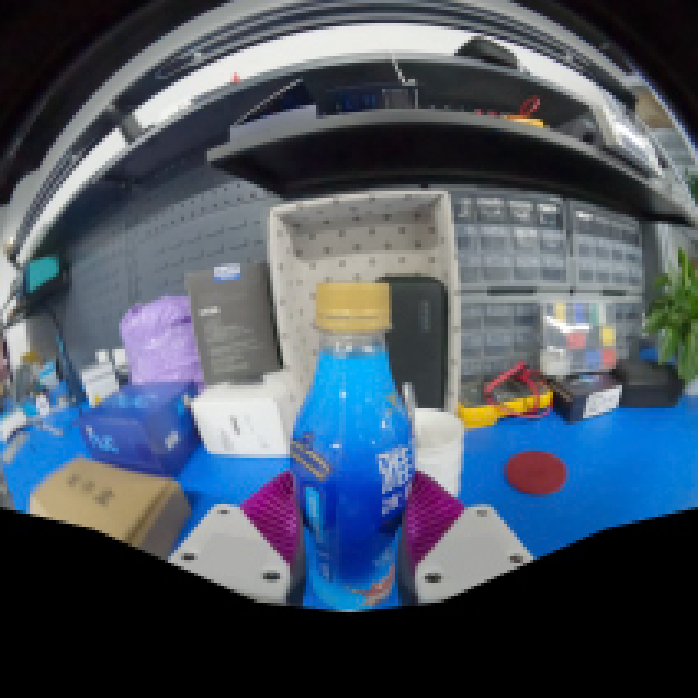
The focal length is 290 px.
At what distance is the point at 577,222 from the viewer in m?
0.375

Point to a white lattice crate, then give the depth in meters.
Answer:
[363,265], 0.440 meters

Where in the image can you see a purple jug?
[162, 337]

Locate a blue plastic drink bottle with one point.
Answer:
(353, 462)

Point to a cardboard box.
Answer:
[107,502]

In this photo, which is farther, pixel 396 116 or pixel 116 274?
pixel 116 274

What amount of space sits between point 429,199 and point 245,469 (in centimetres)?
45.6

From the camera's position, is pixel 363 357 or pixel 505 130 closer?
pixel 363 357

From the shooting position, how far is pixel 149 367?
1.505ft

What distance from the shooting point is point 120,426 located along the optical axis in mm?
294

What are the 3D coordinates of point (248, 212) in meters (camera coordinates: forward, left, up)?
(0.609, 0.243, 0.330)

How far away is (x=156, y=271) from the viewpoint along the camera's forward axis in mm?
682

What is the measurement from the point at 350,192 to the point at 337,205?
267 millimetres

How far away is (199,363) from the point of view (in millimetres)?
470

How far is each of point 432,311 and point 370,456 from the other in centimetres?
31.2

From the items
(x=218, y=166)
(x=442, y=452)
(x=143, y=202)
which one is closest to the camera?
(x=442, y=452)

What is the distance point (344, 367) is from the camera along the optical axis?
0.096m

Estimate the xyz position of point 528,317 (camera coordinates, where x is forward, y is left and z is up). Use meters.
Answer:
(0.448, -0.326, 0.057)

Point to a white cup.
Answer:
(436,449)

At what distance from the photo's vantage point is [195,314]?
0.421 meters

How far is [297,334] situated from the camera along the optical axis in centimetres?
44.6

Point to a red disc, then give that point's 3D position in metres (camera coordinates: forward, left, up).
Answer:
(535, 472), at (0.276, -0.231, -0.153)

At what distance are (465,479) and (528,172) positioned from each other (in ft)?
1.891
